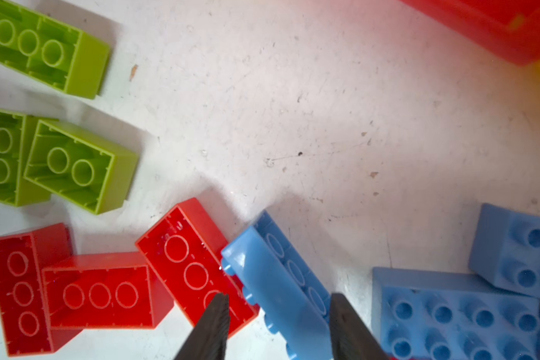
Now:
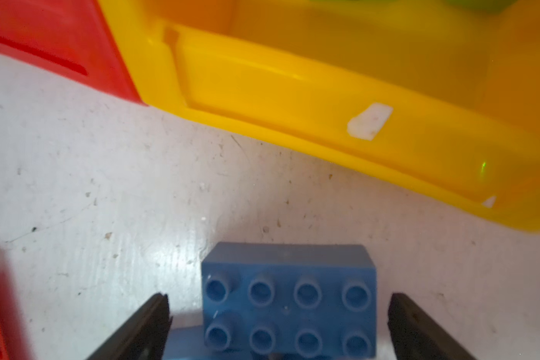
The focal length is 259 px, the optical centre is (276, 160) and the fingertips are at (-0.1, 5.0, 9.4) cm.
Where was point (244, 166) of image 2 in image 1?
[526, 141]
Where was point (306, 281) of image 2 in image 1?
out of view
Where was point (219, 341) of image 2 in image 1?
[526, 281]
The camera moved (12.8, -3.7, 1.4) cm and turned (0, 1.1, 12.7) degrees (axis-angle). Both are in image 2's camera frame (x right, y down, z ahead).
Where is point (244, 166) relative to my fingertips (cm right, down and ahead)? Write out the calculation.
Match in image 1: (526, 141)
Lens distortion: small
With the camera's turn undone = (526, 141) rotated by (0, -1.1, -12.7) degrees = (507, 88)
Parallax in x = 507 - 244 = 263 px
Pixels from centre = 507 - 276 = 231 px
Depth = (focal length * move right - pixels from centre * move ahead) / parallax = (259 * 12.8 - 231 * 1.4) / 263 = (3315.2 - 323.4) / 263 = 2991.8 / 263 = 11.4 cm
Right of the camera = (x - centre x) * depth / focal length = (244 - 276) * 11.4 / 259 = -1.4 cm
Down from the camera = (y - centre y) * depth / focal length = (166 - 160) * 11.4 / 259 = 0.3 cm
From the fingertips = (right, down, depth) - fingertips = (-1.4, 0.3, 11.4) - (-0.1, 5.0, 9.4) = (-1.3, -4.7, 2.0) cm
If I closed now, would that point be between the fingertips? no
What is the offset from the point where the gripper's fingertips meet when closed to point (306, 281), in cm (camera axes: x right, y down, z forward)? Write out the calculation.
Match in image 1: out of view, so can't triangulate
Depth by eye: about 9.3 cm
Right of the camera: about 1.1 cm
Down from the camera: about 4.1 cm
From the fingertips = (right, down, depth) - fingertips = (1.1, 4.1, 9.3) - (-0.1, 5.0, 9.4) = (1.2, -0.9, -0.1) cm
If I closed now, would that point be between the fingertips? yes
